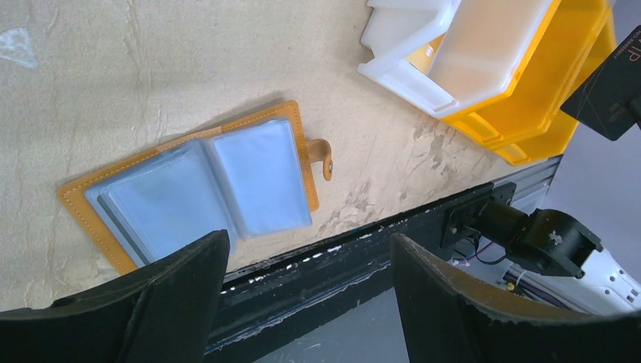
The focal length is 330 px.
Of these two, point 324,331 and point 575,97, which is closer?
point 575,97

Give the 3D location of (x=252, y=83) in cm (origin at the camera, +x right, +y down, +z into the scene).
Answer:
(-5.1, -7.0, 22.7)

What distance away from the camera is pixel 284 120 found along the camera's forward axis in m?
0.23

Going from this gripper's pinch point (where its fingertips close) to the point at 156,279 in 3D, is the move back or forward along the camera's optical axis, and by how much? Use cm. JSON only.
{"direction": "back", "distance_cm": 6.2}

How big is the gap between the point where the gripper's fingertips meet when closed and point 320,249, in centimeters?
20.2

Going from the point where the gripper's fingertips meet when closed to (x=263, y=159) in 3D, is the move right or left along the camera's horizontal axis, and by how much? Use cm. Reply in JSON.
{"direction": "left", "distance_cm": 3.6}

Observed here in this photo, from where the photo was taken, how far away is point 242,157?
0.741 feet

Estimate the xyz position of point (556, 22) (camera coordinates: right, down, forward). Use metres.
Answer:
(0.261, -0.183, 0.363)

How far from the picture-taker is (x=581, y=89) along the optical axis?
29.4cm

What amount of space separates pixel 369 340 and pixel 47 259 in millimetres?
423

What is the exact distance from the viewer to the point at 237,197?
242mm

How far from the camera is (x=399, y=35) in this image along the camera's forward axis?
22.8 cm

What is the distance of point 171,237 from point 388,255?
0.28 metres

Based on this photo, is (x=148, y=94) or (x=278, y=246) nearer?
(x=148, y=94)

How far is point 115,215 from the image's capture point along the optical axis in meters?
0.20

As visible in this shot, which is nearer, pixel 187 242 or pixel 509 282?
pixel 187 242

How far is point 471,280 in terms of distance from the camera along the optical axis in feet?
0.29

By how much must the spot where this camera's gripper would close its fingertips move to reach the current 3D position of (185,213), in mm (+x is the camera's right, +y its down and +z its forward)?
(-89, -4, 75)

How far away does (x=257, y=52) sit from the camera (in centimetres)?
22.0

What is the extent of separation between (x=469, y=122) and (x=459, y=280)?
0.978 feet

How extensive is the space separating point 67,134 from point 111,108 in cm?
2.6

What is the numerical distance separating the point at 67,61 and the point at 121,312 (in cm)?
15.9

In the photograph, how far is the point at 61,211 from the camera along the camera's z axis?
0.623ft

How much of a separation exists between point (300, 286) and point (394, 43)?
25.0 cm

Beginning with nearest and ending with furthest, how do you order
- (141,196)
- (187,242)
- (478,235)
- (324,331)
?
(141,196) → (187,242) → (324,331) → (478,235)

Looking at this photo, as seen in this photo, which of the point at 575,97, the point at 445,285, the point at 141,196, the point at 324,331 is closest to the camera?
the point at 445,285

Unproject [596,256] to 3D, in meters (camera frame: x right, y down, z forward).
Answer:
(0.351, 0.094, 0.415)
